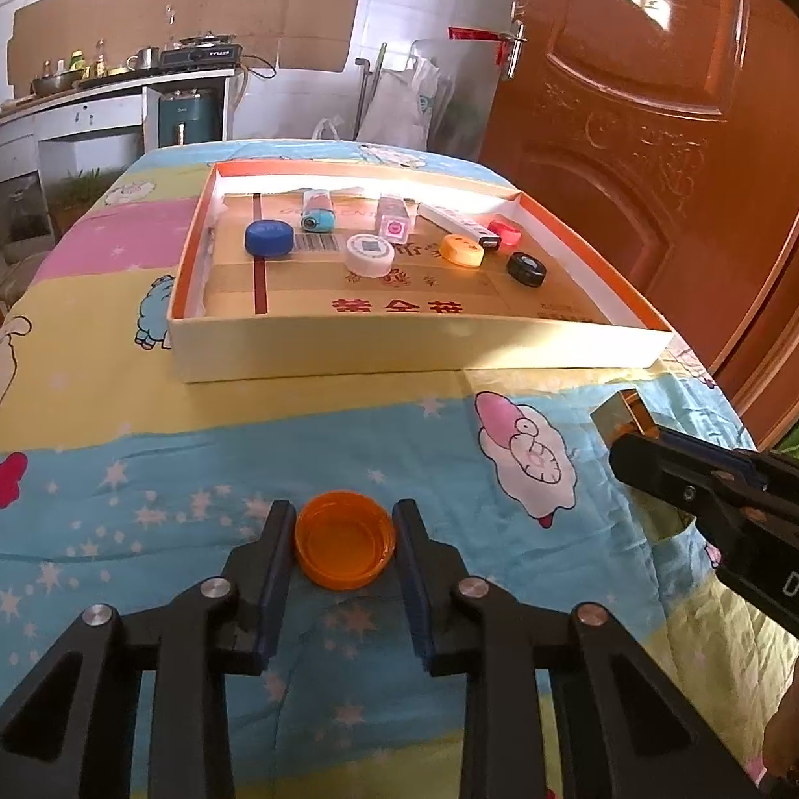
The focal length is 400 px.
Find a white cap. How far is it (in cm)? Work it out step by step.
Pixel: (368, 254)
Endpoints: (343, 249), (392, 262)
Span in the image = √((392 - 343)² + (262 - 249)²) = 51 px
Physical span ≈ 2.9 cm
Distance from the camera = focal length × physical span / span in the image = 400 × 2.9 / 51 = 22.7 cm
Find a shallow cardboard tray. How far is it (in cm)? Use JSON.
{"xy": [415, 348], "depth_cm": 16.9}
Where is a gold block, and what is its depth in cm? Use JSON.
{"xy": [616, 413], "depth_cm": 12.6}
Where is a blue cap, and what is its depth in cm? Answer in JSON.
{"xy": [269, 237], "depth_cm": 21.4}
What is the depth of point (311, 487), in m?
0.137
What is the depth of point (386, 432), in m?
0.157
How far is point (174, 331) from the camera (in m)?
0.136
